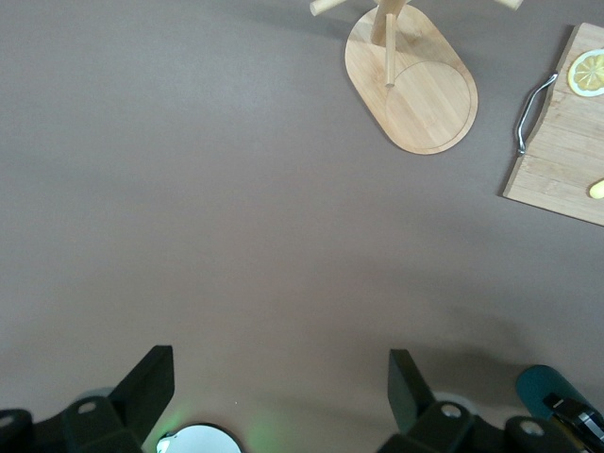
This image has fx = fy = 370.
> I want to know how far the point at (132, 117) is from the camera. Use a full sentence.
Measured from the camera, the point at (132, 117) is 562mm away.
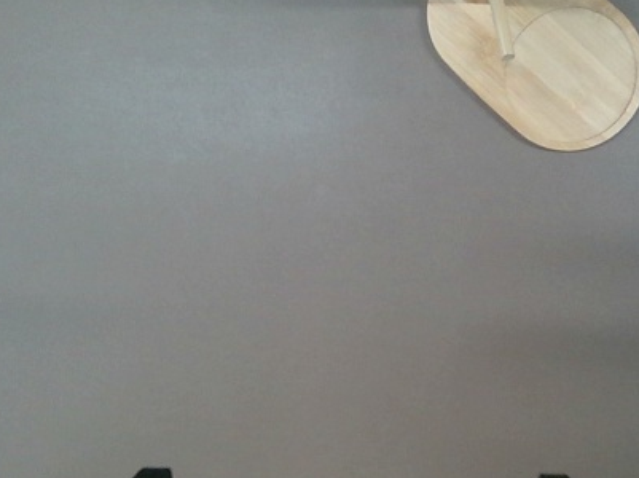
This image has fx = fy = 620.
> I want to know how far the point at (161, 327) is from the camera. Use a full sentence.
Measured from the camera, the point at (161, 327) is 655mm away.
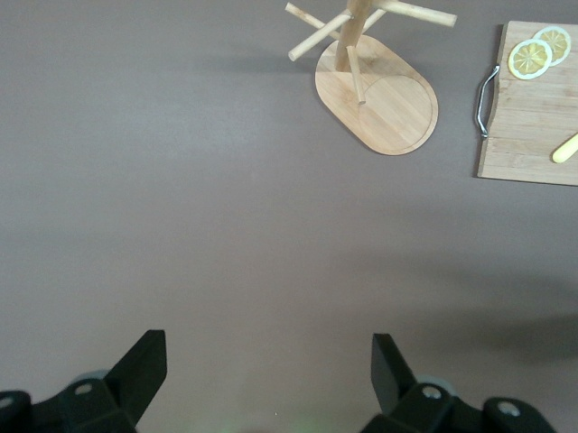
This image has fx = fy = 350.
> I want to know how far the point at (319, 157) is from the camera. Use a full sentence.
Measured from the camera, the point at (319, 157) is 592mm away.
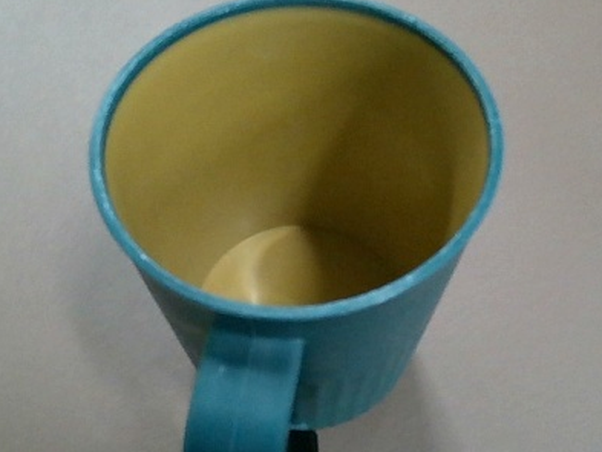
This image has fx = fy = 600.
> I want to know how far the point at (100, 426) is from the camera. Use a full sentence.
Measured from the camera, the point at (100, 426) is 182mm away.
